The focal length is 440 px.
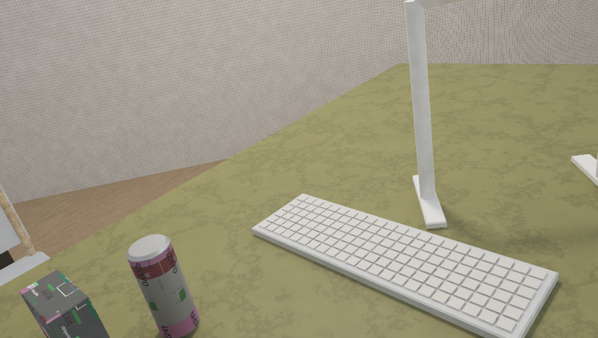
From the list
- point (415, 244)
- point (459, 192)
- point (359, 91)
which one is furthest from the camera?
point (359, 91)

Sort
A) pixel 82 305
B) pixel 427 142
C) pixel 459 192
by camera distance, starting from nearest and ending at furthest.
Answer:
pixel 82 305 < pixel 427 142 < pixel 459 192

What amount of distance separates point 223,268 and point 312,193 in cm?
24.2

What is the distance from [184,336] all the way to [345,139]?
61.7 centimetres

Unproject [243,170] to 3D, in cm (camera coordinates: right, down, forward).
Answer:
(-12.6, 0.4, 100.1)

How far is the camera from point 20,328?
2.127 feet

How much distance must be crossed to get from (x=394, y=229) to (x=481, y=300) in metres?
0.18

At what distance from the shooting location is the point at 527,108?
1.01m

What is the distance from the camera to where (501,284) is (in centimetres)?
52.4

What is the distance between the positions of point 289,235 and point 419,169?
9.28 inches

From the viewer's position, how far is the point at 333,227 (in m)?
0.70

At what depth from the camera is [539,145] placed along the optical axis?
845mm

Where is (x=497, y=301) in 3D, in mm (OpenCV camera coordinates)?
(227, 151, 503)

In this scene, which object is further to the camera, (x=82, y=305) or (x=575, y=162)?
(x=575, y=162)

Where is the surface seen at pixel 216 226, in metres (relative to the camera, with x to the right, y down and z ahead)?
(-0.152, 0.105, 0.804)

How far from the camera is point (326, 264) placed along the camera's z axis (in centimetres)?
63.5

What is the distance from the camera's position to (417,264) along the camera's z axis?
0.58 m

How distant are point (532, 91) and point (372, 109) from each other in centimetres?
39.7

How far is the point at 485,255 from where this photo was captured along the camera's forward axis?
1.881 feet

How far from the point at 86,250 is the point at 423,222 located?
607 millimetres

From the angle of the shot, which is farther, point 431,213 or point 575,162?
point 575,162

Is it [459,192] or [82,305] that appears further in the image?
[459,192]

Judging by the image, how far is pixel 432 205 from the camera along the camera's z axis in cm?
71.0
